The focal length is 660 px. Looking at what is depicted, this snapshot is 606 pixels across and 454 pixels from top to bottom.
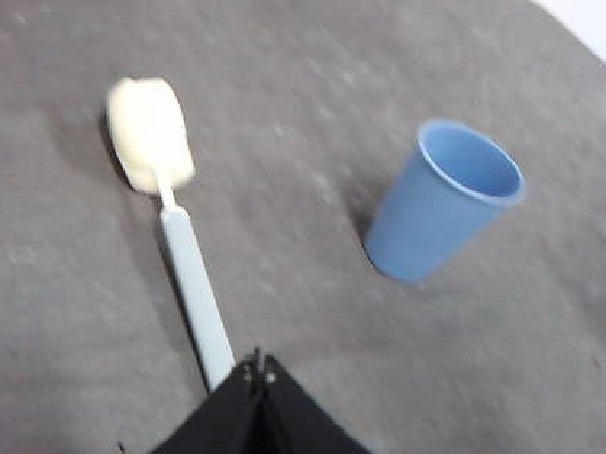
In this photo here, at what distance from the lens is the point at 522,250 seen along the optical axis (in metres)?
0.62

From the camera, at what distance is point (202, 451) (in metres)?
0.09

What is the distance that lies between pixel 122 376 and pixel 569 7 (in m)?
1.07

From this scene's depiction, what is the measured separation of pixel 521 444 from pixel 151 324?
0.857 feet

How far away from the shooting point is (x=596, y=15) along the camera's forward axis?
3.912 ft

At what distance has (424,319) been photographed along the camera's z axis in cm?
49.9

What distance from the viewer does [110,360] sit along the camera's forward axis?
36.7 centimetres

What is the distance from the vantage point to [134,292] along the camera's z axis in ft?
1.33

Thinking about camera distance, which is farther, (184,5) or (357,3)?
(357,3)

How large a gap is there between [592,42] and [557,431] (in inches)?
38.05

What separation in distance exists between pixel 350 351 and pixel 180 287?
12.4 centimetres

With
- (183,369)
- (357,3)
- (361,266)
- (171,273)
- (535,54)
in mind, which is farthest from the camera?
(535,54)

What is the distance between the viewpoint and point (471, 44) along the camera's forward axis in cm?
90.4

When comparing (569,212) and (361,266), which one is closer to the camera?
(361,266)

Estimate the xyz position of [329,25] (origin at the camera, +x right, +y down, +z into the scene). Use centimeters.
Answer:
(3.0, -23.3, 77.2)

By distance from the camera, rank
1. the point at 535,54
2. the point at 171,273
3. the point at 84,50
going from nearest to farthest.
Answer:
1. the point at 171,273
2. the point at 84,50
3. the point at 535,54

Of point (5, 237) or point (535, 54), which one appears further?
point (535, 54)

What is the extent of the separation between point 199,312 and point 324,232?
15.5 centimetres

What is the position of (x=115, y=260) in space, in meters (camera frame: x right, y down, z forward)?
(-0.121, 0.021, 0.417)

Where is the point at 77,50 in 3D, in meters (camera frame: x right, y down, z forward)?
(-0.191, -0.150, 0.551)

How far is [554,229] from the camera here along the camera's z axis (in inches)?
26.05

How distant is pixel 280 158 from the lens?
1.846ft

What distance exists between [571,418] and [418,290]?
0.14 m
